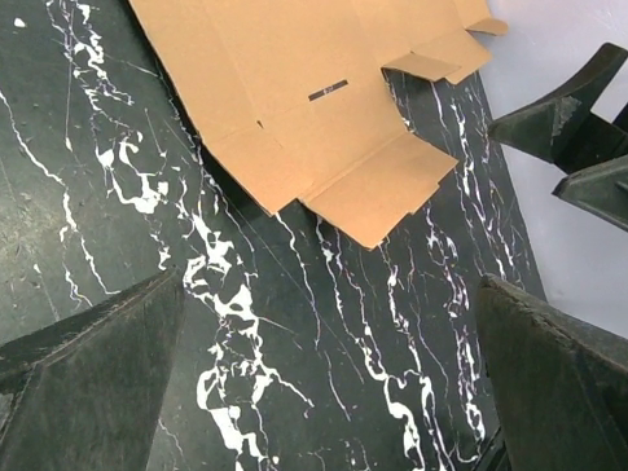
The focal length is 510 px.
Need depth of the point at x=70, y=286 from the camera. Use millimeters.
241 mm
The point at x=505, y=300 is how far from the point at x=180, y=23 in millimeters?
274 mm
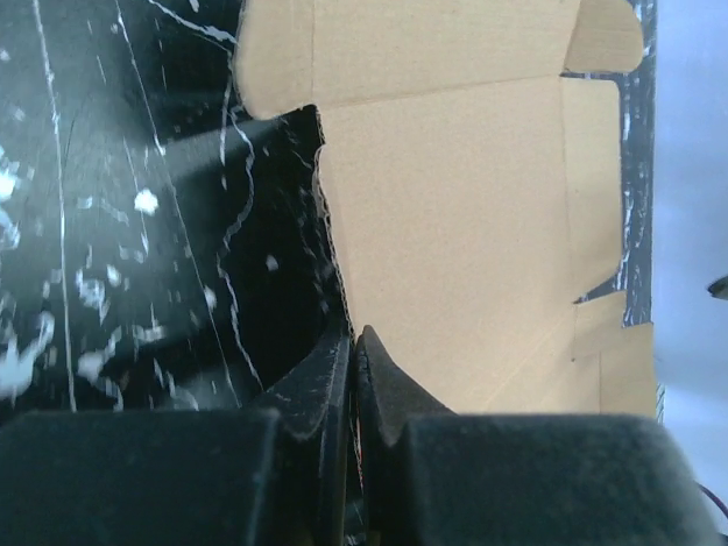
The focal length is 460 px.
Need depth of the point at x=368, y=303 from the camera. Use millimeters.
199 mm
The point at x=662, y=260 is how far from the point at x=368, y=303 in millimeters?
594 mm
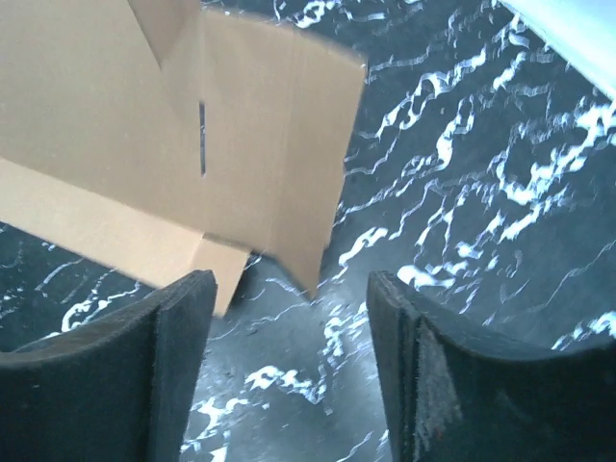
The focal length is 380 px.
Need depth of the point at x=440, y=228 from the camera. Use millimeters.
352 mm
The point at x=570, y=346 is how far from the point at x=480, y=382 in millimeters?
329 mm
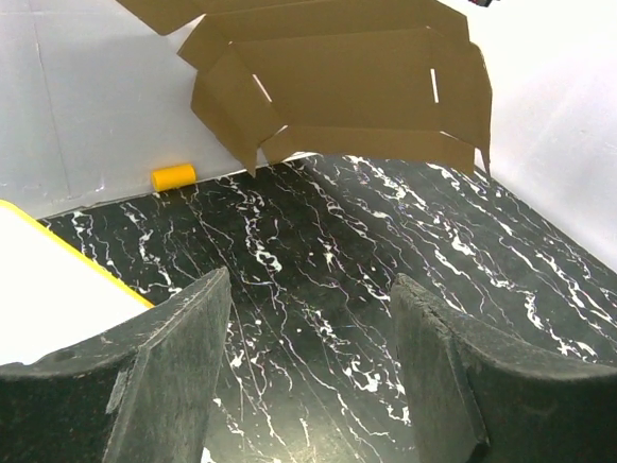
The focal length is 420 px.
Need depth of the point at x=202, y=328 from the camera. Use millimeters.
114 mm
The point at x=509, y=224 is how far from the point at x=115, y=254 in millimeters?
642 mm
